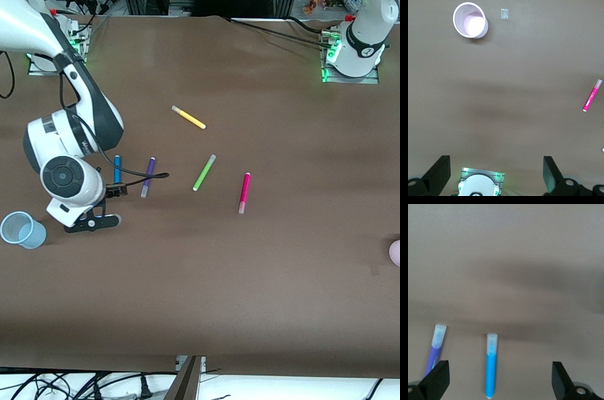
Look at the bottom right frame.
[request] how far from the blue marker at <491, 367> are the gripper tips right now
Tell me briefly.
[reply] roughly 140 millimeters
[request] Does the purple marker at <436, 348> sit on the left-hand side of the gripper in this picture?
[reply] yes
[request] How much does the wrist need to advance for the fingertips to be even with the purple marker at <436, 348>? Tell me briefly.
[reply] It's 105 millimeters.
